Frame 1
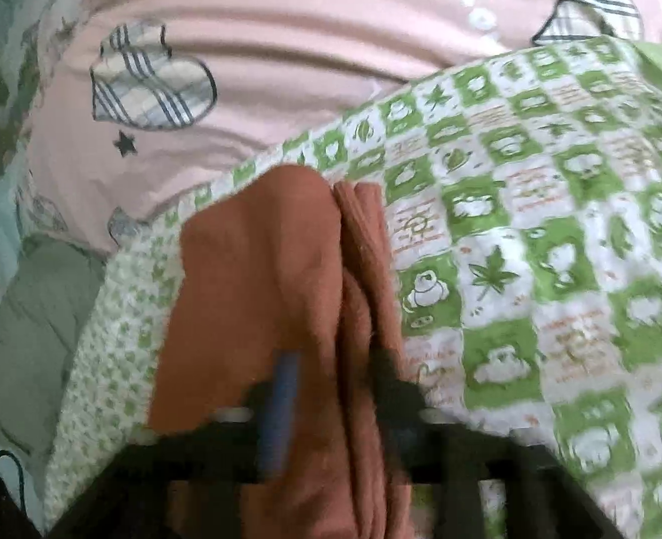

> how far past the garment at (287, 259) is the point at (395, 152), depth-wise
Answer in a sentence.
The gap is 7.7 cm.
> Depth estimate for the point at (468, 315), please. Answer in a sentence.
Its depth is about 15.1 cm.
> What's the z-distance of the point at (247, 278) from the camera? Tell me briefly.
Depth: 20.8 cm.
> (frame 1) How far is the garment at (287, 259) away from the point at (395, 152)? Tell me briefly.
14.6 cm or so.
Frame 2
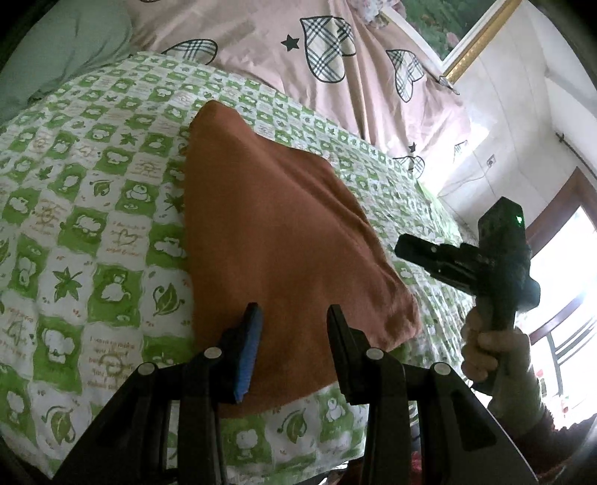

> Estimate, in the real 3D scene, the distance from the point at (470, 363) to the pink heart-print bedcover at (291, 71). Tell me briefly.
About 66.7 cm.
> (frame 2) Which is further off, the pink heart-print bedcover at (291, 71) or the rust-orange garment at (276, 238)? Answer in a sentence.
It would be the pink heart-print bedcover.
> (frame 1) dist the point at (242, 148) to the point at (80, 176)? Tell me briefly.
Somewhere around 31.7 cm.
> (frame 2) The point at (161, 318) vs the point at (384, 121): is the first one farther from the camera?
nope
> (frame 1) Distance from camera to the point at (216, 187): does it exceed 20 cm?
yep
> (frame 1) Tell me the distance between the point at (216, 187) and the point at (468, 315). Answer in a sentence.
I'd say 36.4 cm.
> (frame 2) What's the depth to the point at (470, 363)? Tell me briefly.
Depth: 18.2 cm.
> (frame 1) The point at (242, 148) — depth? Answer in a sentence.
It's 37.7 cm away.
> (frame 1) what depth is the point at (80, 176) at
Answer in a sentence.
Its depth is about 38.5 cm.
